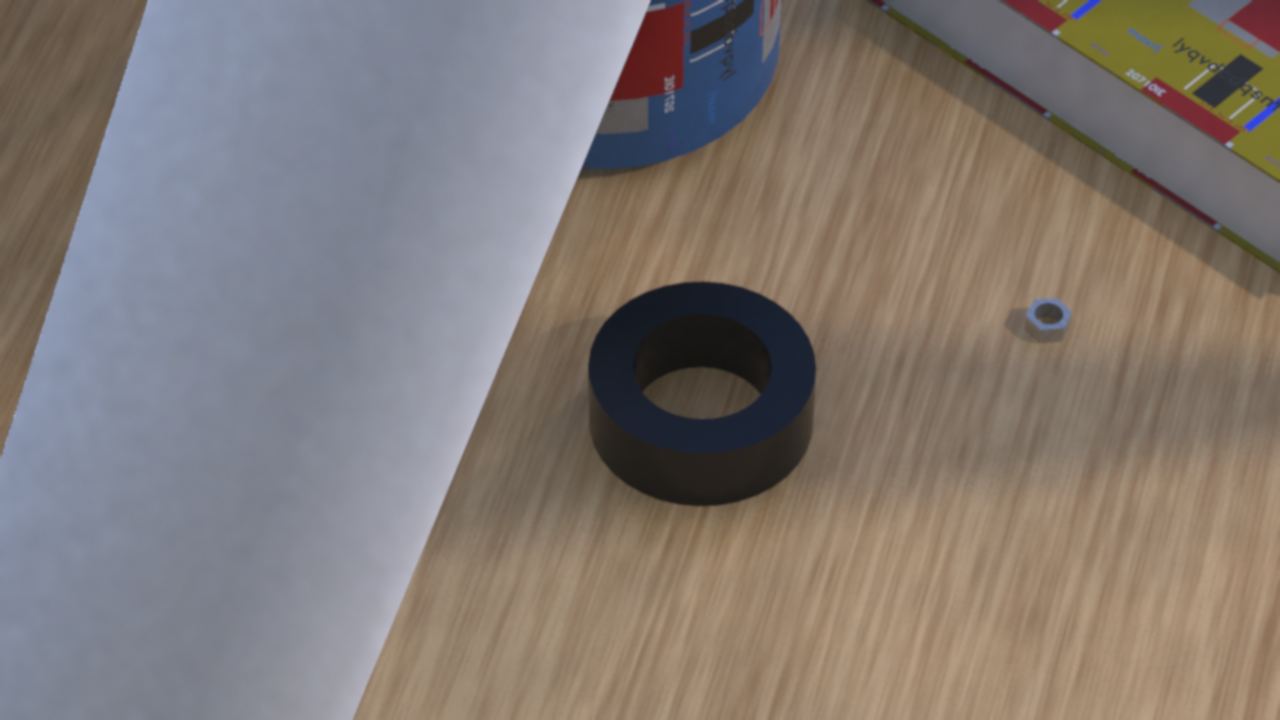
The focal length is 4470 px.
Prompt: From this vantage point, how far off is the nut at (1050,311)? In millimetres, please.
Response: I'd say 1064 millimeters.

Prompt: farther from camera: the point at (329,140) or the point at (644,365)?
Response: The point at (644,365) sits farther back.

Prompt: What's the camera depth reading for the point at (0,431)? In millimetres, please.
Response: The camera is 1041 millimeters from the point at (0,431).

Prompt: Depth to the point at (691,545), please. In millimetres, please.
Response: Roughly 1020 millimeters.

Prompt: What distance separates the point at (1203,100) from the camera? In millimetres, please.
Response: The camera is 1072 millimeters from the point at (1203,100).

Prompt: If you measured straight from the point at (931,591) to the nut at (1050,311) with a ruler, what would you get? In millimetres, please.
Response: Roughly 89 millimeters.

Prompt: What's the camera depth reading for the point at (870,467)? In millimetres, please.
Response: Estimated at 1035 millimeters.

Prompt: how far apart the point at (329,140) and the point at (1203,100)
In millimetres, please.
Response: 455 millimeters

